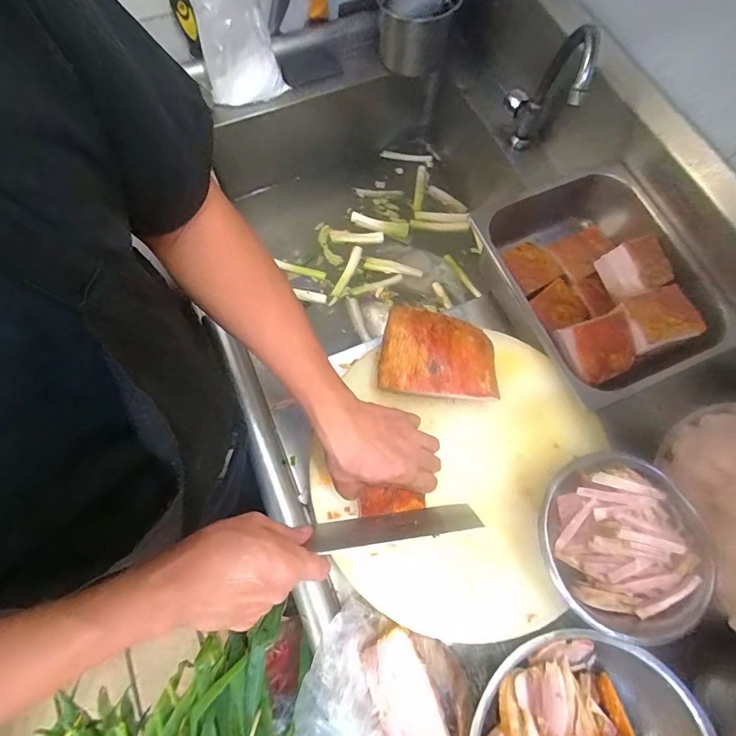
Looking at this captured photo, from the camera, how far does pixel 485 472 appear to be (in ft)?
1.635

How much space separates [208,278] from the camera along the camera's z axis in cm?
34.4

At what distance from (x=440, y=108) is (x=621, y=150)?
42.6 cm

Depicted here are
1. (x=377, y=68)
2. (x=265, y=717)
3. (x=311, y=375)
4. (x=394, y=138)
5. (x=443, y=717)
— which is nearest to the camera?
(x=311, y=375)

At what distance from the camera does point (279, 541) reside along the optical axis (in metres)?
0.332

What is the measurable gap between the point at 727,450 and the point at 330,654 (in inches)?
19.33

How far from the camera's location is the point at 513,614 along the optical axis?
434mm

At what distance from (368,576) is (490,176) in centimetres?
78.8

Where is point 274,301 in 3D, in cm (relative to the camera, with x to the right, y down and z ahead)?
(-8.3, -5.9, 35.9)

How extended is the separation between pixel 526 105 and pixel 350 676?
0.859 metres

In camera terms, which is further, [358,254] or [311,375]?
[358,254]

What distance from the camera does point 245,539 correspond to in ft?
1.039

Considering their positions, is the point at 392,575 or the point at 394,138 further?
the point at 394,138

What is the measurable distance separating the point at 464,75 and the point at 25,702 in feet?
3.399

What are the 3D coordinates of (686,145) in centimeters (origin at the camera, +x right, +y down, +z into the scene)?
(42.3, -29.5, 53.4)

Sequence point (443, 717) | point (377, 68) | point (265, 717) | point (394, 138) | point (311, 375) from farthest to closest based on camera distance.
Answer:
point (394, 138) → point (377, 68) → point (265, 717) → point (443, 717) → point (311, 375)

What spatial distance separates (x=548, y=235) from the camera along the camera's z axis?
67.0 cm

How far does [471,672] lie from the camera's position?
47.9 cm

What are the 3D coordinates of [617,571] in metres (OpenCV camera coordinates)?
(0.253, 0.206, 0.408)

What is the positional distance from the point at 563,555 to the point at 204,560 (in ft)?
1.185

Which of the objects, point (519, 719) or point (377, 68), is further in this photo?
point (377, 68)

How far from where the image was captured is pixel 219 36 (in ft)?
2.206

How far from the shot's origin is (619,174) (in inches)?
23.79
